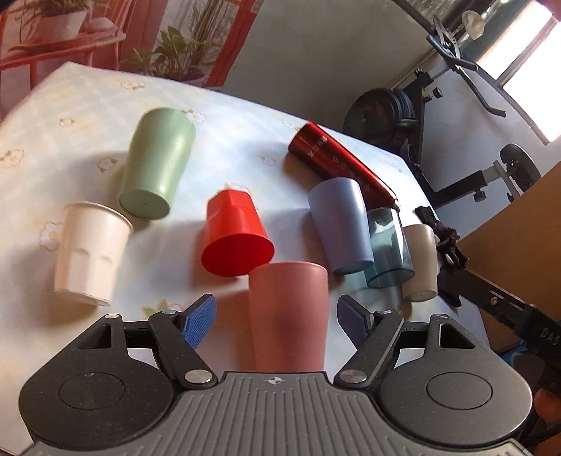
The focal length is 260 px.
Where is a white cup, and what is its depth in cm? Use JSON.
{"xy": [89, 250], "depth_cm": 14.4}
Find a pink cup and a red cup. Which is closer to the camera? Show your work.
Pink cup: pixel (288, 315), depth: about 16.5 cm
Red cup: pixel (235, 237), depth: about 20.3 cm
Depths: 16.5 < 20.3
Closer: pink cup
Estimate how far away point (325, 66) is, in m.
1.18
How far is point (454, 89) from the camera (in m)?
0.98
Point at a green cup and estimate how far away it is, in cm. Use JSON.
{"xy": [156, 162], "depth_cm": 21.1}
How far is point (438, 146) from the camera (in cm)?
110.7
